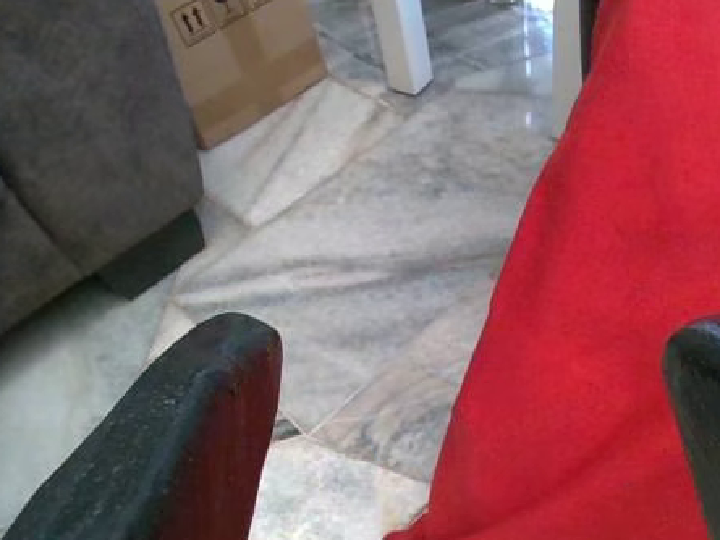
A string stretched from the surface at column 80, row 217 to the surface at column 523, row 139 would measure 0.547m.
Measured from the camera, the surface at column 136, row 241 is 0.789m away.
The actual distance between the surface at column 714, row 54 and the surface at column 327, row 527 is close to 0.503m.
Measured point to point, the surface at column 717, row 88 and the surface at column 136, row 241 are 0.665m apart.
